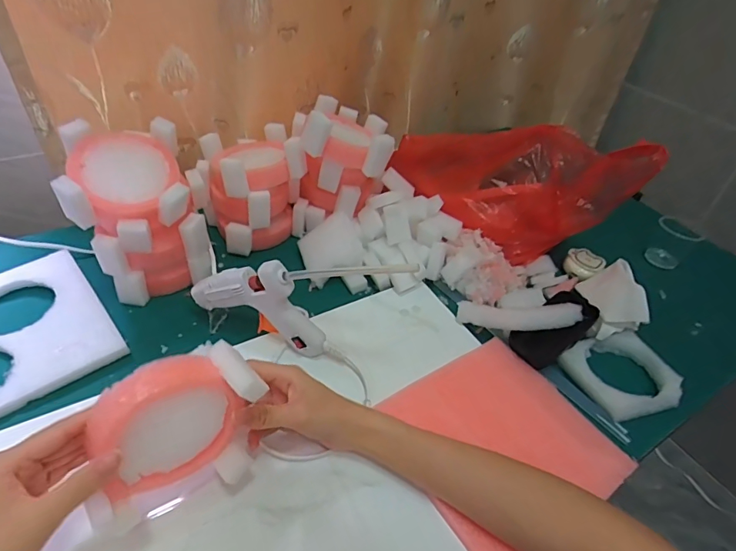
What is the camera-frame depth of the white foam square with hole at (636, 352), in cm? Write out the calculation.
Edge pixels: (585, 339), (661, 411)
Actual span across the line of sight: about 11.2 cm
Apparent span = sqrt((661 - 585)^2 + (411 - 339)^2) = 105 px
Focal length: about 450 px
Depth = focal length * actual span / apparent span = 450 * 11.2 / 105 = 48.0 cm
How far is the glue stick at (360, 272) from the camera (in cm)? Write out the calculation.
Edge pixels: (283, 275), (420, 267)
Actual span across the line of sight: about 11.8 cm
Apparent span = sqrt((420 - 283)^2 + (275 - 267)^2) = 137 px
Depth = focal length * actual span / apparent span = 450 * 11.8 / 137 = 38.8 cm
